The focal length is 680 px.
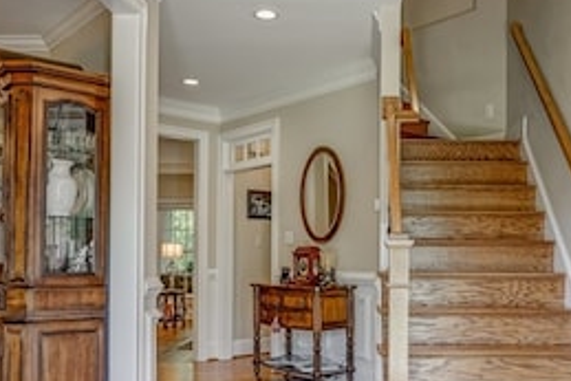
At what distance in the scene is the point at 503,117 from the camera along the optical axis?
5637 millimetres

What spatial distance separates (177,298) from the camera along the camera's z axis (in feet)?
39.7

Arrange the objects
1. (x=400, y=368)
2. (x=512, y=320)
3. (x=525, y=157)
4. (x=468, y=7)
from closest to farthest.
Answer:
(x=400, y=368) < (x=512, y=320) < (x=525, y=157) < (x=468, y=7)

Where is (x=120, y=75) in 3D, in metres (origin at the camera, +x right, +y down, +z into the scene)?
(-0.81, -0.56, 3.69)

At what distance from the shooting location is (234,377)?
19.2 ft

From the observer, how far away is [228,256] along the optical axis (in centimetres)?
690

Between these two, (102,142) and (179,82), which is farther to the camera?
(179,82)

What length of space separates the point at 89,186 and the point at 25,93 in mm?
519

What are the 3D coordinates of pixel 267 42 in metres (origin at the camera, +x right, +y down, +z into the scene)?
(-0.09, -0.98, 4.88)

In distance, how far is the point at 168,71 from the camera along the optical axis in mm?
5761

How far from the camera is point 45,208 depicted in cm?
356

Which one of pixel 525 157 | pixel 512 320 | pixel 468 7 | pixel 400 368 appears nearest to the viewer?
pixel 400 368

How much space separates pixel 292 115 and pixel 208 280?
1.85 meters

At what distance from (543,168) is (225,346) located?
3800 millimetres

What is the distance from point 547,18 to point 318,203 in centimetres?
252

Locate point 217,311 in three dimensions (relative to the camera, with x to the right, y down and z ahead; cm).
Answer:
(-65, 122, 679)

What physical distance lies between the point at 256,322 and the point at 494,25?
3.23 meters

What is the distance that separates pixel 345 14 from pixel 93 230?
1932 millimetres

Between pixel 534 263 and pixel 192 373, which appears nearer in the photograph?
pixel 534 263

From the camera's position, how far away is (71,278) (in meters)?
3.56

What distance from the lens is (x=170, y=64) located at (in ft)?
18.2

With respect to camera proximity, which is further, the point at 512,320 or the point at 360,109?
the point at 360,109

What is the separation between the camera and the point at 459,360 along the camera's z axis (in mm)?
3336
